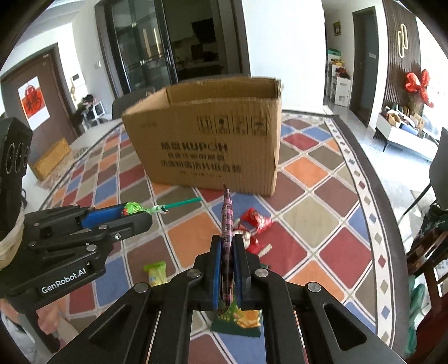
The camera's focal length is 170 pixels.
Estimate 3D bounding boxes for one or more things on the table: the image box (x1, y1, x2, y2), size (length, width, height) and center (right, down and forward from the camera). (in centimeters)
red candy wrapper: [241, 208, 274, 233], [3.8, 2.6, 1.7], [4.2, 5.1, 22.2] cm

